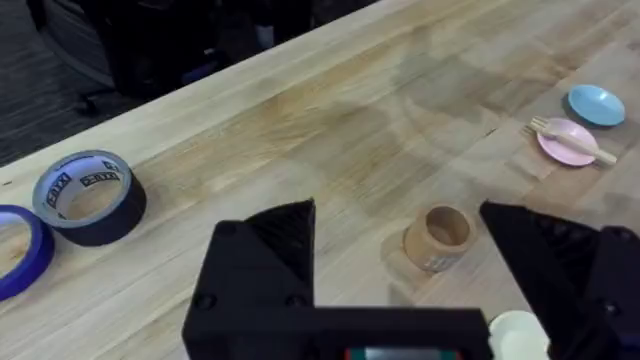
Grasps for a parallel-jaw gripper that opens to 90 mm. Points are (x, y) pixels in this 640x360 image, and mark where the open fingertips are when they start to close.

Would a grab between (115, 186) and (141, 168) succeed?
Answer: Yes

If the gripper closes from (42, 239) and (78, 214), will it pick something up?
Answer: Yes

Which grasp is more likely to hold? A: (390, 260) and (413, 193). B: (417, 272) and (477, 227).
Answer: B

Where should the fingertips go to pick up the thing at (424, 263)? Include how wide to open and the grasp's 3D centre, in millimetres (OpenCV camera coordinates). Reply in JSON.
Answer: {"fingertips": [[406, 214], [468, 264]], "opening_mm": 79, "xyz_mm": [126, 58, 384]}

